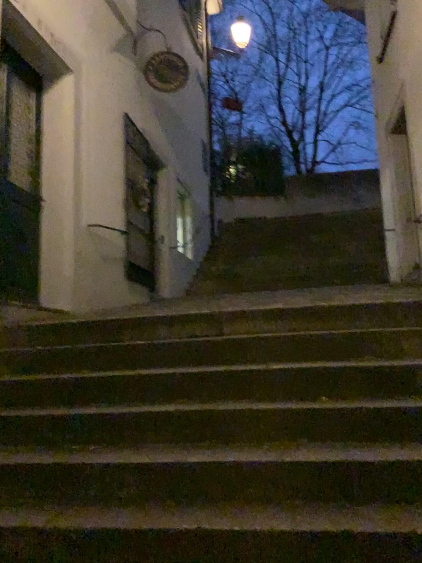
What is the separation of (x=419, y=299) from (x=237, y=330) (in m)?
1.11

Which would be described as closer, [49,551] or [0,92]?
[49,551]

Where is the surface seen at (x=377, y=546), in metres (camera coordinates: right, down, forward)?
(0.54, 0.86, 1.84)

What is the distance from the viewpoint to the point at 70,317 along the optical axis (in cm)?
377

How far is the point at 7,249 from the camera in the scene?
15.7ft

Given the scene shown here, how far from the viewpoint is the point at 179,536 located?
2.01 m

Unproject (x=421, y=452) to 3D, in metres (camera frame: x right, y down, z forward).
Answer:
(0.81, 0.66, 2.14)

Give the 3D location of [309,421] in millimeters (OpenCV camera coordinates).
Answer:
(439, 618, 2475)

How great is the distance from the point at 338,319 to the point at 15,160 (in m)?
3.21

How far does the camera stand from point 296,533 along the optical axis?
6.24 ft

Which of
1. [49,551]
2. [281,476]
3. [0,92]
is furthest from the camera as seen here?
[0,92]

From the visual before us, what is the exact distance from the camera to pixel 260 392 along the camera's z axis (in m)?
2.77

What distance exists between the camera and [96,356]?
326cm

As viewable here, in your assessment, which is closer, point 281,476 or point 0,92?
point 281,476

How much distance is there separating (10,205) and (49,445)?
2.83m

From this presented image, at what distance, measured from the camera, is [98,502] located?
222 centimetres

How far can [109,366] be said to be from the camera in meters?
3.14

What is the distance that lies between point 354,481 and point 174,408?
98cm

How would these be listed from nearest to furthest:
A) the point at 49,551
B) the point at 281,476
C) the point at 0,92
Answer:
the point at 49,551
the point at 281,476
the point at 0,92

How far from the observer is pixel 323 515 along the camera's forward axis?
1.95 metres

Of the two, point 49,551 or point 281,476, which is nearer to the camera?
point 49,551

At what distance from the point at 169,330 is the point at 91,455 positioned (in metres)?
1.12

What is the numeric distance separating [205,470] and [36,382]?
1260mm
